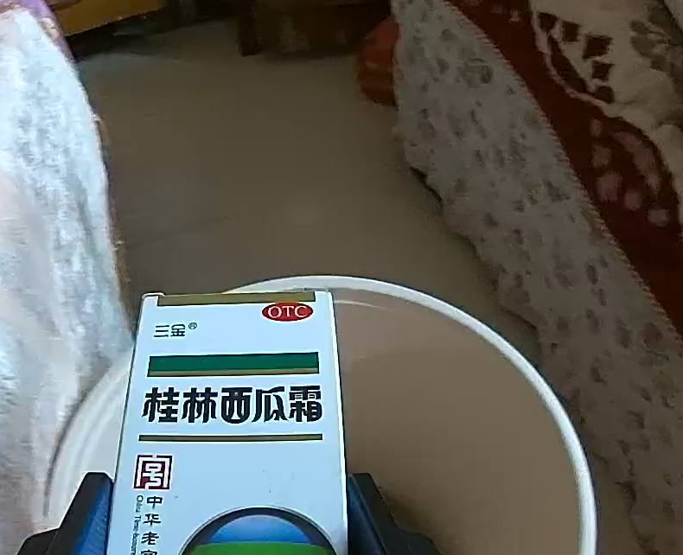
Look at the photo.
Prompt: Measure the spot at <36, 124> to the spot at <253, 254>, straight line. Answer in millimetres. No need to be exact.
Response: 491 mm

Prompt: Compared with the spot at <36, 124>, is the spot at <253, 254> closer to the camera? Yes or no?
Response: No

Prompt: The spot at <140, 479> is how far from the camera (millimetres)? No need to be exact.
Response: 99 mm

